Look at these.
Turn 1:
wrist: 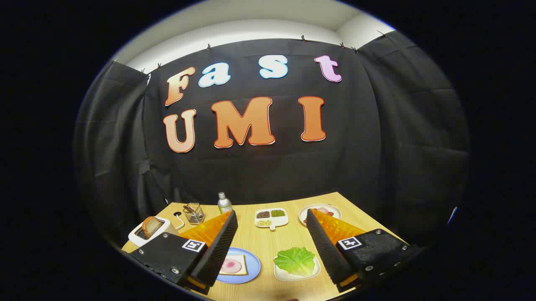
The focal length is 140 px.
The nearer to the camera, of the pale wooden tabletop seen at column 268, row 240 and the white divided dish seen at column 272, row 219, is the pale wooden tabletop.
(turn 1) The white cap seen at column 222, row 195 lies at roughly 53 cm from the camera.
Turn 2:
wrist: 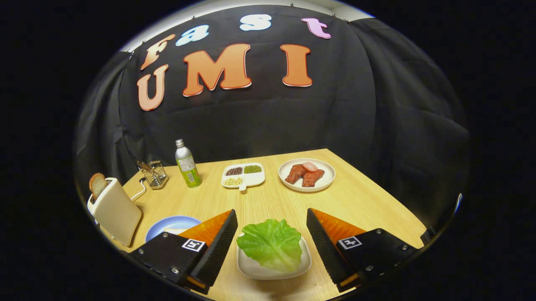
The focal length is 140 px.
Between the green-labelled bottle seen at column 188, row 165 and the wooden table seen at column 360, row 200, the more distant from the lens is the green-labelled bottle.
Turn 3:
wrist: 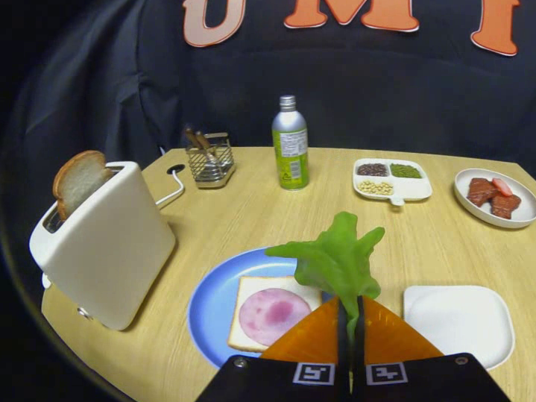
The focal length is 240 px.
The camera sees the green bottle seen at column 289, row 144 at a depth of 43 cm.
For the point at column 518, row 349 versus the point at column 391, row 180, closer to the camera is the point at column 518, row 349.
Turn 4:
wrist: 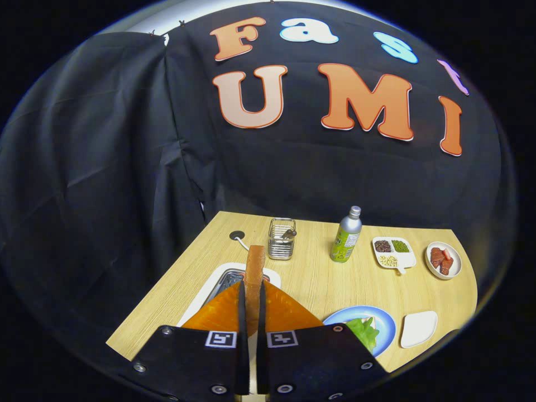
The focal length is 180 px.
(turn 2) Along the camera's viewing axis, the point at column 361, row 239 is 6 cm out.
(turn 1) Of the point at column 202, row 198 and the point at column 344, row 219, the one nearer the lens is the point at column 344, row 219.
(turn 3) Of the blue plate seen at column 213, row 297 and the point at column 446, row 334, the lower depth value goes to the point at column 446, row 334.
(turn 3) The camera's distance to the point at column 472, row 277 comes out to 23 cm.
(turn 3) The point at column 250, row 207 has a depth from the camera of 46 cm.
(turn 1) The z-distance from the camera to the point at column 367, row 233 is 7 cm.
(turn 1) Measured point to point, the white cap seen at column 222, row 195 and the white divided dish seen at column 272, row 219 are 26 cm apart.
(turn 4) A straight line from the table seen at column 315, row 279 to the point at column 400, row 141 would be 64 cm long.
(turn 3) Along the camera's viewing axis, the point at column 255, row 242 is 37 cm out.
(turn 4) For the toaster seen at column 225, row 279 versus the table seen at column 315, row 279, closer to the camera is the toaster.
